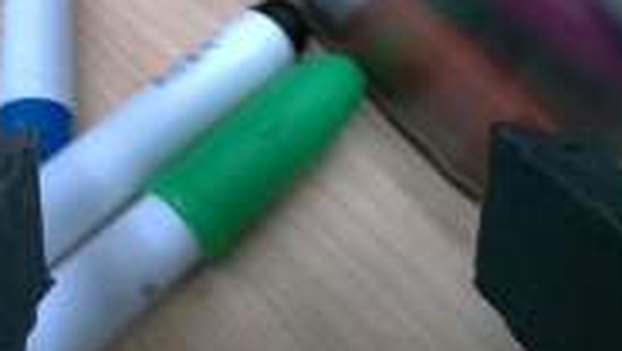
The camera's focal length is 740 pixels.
the spot at [82, 339] to the spot at [346, 102] dist (cm): 6
range the spot at [265, 136] to the spot at [268, 315] (cm): 3
the spot at [79, 318] vs the spot at [376, 109] farther: spot at [376, 109]
the spot at [268, 315] z distance from camera (cm): 13
camera depth of the spot at [268, 227] (cm): 14
dist the spot at [79, 318] to the spot at [268, 227] (cm): 4
the spot at [82, 339] depth from viewpoint (cm): 11
